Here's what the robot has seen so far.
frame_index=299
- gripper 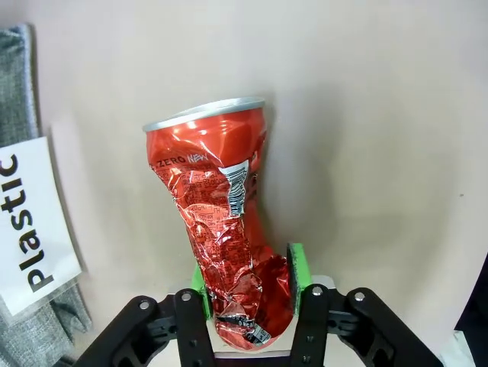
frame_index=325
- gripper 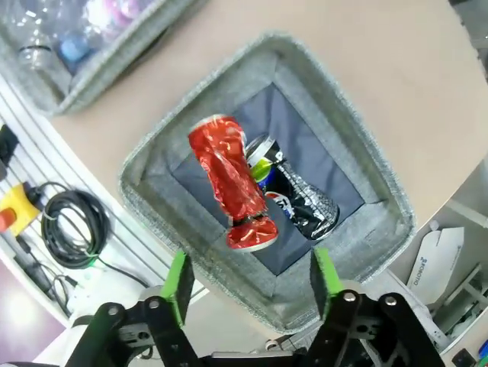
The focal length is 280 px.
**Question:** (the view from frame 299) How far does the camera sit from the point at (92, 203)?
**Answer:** 170 millimeters

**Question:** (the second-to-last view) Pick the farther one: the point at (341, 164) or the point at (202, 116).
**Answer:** the point at (341, 164)

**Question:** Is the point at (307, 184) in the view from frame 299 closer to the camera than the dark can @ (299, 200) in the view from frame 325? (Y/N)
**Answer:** Y

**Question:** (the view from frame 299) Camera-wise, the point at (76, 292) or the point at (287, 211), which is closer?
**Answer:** the point at (287, 211)

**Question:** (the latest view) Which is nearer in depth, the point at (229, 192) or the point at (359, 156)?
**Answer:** the point at (229, 192)

